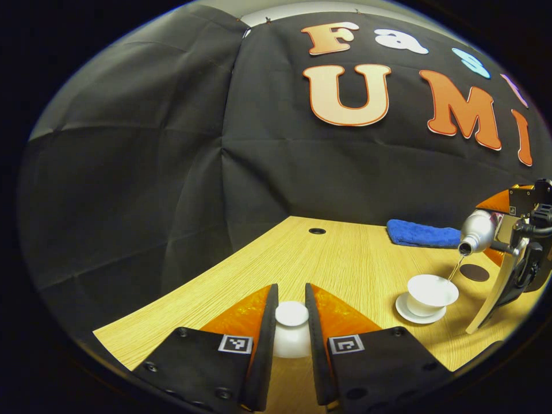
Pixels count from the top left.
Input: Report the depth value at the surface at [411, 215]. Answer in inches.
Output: 21.2 in
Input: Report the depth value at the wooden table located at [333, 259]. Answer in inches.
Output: 15.8 in
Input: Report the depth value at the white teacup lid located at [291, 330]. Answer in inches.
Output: 3.4 in
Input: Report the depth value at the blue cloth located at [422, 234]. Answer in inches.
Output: 17.7 in
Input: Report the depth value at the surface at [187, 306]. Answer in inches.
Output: 8.1 in
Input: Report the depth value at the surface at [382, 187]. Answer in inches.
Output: 22.1 in
